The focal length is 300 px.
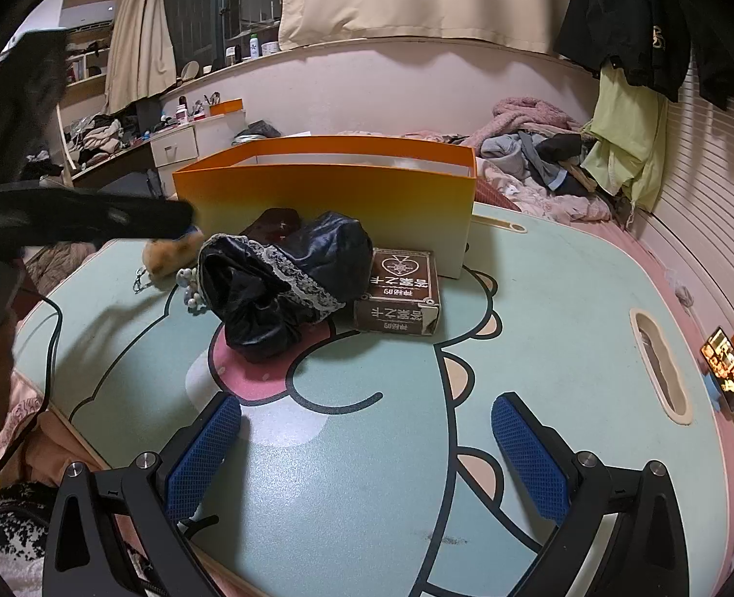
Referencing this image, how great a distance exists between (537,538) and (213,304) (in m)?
0.162

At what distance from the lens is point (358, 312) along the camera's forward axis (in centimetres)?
14.5

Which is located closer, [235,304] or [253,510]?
[253,510]

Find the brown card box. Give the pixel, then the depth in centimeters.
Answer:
[400,296], 14.0 centimeters

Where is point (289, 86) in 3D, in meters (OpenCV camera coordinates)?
(-0.395, -1.098, 1.226)

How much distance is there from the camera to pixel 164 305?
16.7 cm

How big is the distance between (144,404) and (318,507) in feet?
0.316

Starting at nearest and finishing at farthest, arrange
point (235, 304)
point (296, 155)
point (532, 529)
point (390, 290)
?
point (532, 529)
point (235, 304)
point (390, 290)
point (296, 155)

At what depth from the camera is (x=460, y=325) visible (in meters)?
0.153

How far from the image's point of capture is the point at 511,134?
2.697 feet

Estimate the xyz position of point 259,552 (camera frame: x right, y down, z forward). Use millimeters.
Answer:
(-35, 82, 66)

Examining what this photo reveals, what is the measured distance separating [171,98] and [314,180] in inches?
84.37

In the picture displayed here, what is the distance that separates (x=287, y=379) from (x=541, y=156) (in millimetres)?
960

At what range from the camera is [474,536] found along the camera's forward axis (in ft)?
0.233

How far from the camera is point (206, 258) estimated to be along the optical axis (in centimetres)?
12.0

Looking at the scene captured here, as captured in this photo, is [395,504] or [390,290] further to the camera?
[390,290]

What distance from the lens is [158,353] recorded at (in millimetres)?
134

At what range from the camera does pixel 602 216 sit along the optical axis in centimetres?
72.8
